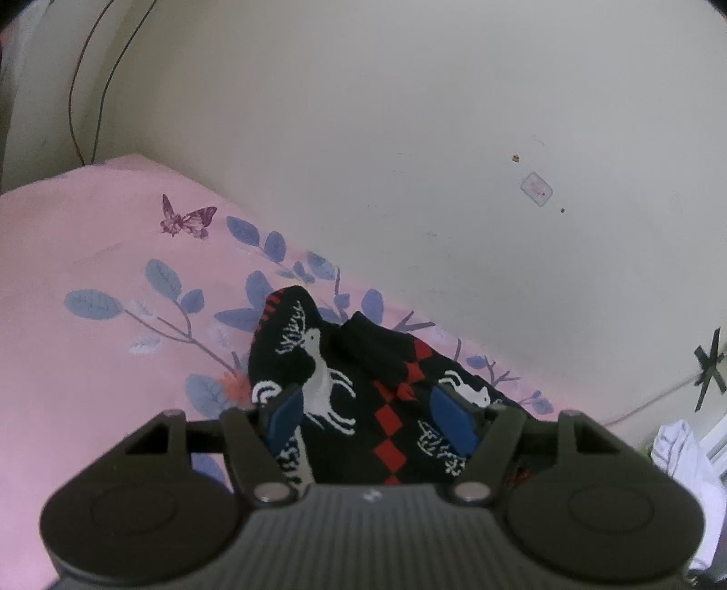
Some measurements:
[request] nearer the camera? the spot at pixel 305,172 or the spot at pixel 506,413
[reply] spot at pixel 506,413
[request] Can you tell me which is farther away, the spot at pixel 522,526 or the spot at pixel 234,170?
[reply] spot at pixel 234,170
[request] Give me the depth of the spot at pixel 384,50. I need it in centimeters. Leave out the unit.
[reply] 25.8
